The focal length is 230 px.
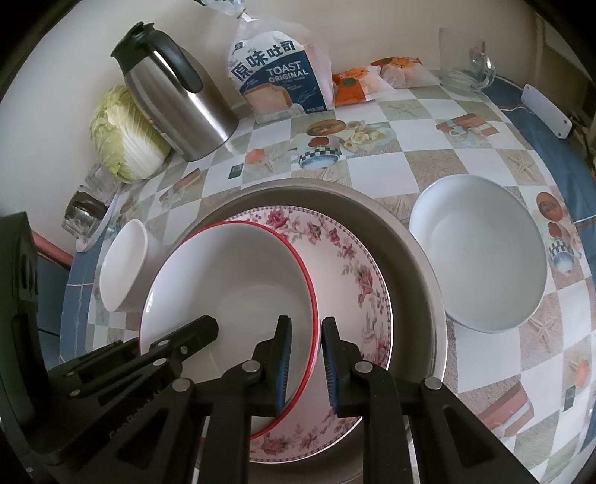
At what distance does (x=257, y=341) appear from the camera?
0.143m

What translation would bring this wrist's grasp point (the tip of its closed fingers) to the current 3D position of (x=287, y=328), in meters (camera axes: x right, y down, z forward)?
(-0.008, -0.005, -0.025)

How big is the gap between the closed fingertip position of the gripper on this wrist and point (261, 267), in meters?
0.044

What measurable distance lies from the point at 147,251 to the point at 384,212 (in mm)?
222

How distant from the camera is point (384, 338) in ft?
0.363

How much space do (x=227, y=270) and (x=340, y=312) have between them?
81mm

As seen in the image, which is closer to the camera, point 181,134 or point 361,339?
point 361,339

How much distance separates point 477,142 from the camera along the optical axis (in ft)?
0.632

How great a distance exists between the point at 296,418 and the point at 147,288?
20.0 centimetres

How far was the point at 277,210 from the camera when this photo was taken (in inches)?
6.55

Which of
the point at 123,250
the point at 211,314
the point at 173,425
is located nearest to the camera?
the point at 173,425

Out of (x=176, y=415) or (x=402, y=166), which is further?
(x=402, y=166)

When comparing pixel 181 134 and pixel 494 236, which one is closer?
pixel 494 236

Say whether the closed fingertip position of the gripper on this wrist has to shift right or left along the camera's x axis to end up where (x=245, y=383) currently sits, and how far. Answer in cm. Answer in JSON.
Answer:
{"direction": "left", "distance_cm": 2.1}

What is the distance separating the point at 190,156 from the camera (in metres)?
0.336

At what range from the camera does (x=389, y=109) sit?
0.825 feet

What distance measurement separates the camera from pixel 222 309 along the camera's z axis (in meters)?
0.158

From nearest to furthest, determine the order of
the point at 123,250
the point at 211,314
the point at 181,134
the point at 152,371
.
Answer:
the point at 152,371 → the point at 211,314 → the point at 123,250 → the point at 181,134

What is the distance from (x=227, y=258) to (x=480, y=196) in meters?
0.193

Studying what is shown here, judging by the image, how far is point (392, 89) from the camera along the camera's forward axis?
9.35 inches

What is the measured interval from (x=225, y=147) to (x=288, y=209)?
0.808ft

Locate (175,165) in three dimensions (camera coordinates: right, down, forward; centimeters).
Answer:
(-24.4, -18.6, 36.4)

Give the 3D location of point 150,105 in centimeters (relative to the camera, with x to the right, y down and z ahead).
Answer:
(-23.4, -24.2, 23.2)

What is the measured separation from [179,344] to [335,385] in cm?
9.4

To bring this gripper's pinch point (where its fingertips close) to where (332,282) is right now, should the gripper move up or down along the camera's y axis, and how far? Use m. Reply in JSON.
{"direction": "up", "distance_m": 0.023}

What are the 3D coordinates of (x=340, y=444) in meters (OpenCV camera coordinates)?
(0.021, 0.101, 0.096)

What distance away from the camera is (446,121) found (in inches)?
8.54
